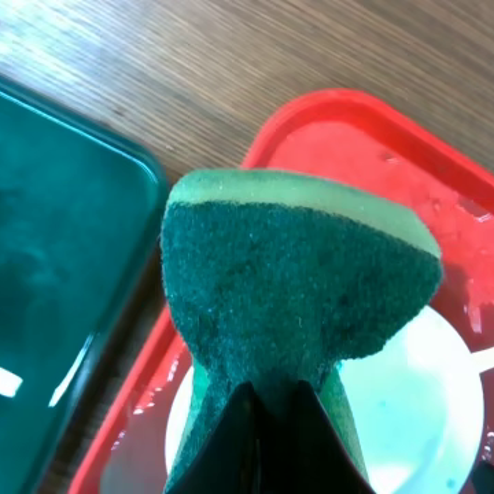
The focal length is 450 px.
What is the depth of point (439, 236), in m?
0.26
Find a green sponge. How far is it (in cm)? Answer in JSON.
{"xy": [301, 261], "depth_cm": 9.2}
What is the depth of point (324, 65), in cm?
23.7
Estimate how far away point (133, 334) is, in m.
0.24
